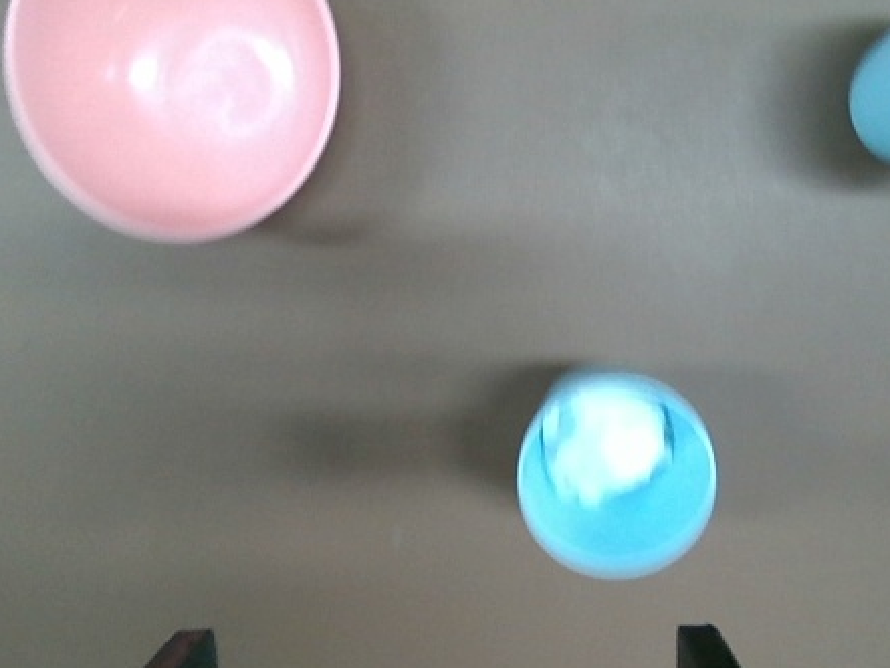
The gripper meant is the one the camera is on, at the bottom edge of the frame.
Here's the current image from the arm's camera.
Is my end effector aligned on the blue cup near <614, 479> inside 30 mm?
No

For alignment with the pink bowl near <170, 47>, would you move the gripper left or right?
Confirmed: left.

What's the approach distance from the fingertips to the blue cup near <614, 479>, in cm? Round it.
Approximately 19 cm.

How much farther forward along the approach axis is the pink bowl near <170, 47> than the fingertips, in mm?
199 mm in the pointing direction.

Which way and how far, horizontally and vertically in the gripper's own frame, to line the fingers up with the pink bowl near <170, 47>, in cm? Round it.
Move the gripper 13 cm left and 17 cm up.

